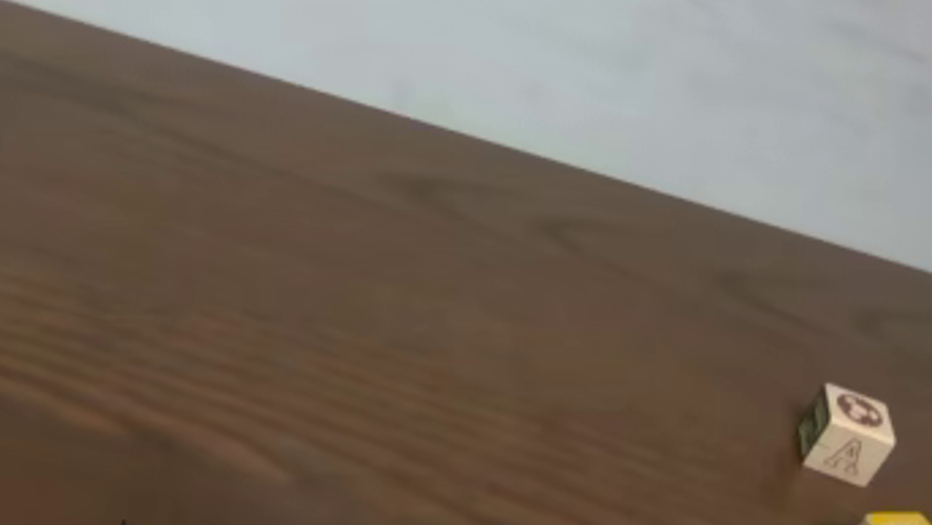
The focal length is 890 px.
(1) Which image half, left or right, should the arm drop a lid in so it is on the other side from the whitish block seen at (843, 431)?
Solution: left
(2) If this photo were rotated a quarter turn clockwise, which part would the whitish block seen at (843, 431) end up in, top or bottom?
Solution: bottom
